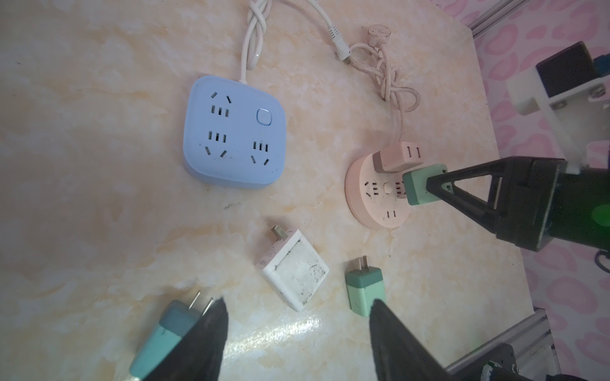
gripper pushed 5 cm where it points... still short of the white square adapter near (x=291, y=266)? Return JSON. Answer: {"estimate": true}
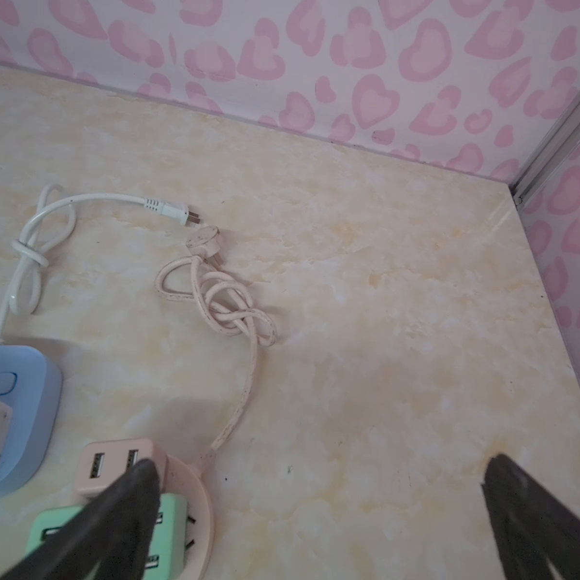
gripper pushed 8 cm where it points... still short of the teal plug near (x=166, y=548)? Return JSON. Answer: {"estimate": false}
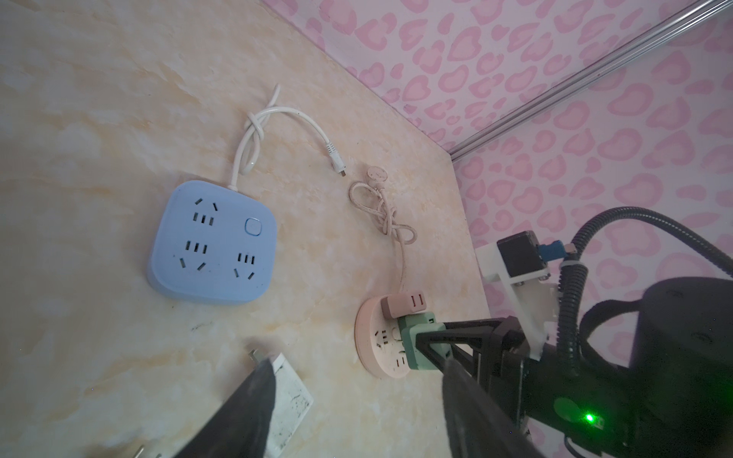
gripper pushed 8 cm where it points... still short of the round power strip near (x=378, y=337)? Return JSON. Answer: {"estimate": true}
